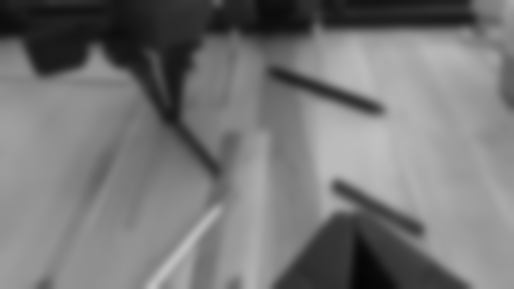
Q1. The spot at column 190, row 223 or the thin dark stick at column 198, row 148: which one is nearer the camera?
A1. The spot at column 190, row 223

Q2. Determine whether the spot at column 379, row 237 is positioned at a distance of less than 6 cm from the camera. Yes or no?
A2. No

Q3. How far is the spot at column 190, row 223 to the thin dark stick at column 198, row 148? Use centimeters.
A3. Approx. 8.3 cm

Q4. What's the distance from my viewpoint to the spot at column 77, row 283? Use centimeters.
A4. Approx. 28.6 cm

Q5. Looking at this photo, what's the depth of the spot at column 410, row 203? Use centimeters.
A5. Approx. 30.8 cm

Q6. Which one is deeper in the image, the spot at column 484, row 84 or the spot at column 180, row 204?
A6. The spot at column 484, row 84

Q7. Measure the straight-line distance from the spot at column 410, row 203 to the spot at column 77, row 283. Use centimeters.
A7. Approx. 23.4 cm

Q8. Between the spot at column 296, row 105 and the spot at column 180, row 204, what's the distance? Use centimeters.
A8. Approx. 15.7 cm

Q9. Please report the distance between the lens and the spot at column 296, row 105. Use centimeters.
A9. Approx. 42.2 cm

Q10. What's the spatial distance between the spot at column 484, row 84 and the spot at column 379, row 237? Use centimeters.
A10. Approx. 40.9 cm

